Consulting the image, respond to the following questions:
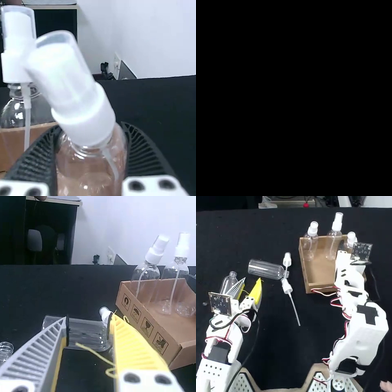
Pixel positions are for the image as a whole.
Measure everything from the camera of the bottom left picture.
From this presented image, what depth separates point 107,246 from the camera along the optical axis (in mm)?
1598

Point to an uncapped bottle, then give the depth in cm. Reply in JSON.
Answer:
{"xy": [85, 336], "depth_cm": 28.6}

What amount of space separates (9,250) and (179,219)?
78.0cm

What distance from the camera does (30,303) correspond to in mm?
325

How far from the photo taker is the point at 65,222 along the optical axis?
5.051 feet

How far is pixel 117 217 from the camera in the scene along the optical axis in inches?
53.84

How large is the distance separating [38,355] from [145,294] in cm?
27.8

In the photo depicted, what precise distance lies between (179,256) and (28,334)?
266 mm

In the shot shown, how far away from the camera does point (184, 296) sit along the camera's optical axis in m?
0.389

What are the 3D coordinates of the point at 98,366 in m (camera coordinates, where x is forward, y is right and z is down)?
(0.248, 0.001, 0.096)

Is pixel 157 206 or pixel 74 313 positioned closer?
pixel 74 313

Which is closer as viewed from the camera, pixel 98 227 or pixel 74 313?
pixel 74 313

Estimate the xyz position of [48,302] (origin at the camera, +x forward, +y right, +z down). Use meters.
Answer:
(0.336, -0.091, 0.015)

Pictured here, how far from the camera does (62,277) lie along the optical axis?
0.415 metres

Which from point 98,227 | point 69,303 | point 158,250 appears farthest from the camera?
point 98,227

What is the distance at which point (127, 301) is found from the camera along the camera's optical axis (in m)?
0.333

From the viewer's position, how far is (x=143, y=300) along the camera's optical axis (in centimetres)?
35.1

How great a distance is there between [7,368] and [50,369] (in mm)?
18
